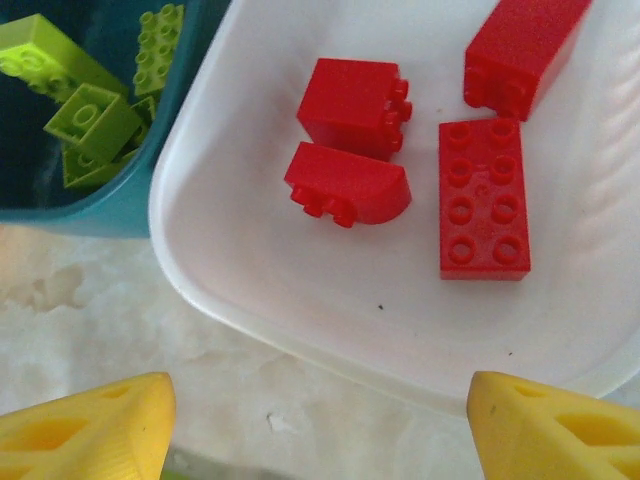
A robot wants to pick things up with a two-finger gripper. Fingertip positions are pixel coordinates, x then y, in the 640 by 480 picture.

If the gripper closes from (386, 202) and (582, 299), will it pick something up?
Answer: No

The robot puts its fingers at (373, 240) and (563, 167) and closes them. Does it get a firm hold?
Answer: No

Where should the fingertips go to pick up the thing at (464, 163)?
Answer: [[430, 124], [537, 299]]

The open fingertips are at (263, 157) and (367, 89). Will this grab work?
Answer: No

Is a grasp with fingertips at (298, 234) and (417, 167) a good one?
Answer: Yes

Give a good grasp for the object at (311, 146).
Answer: [[332, 251], [370, 155]]

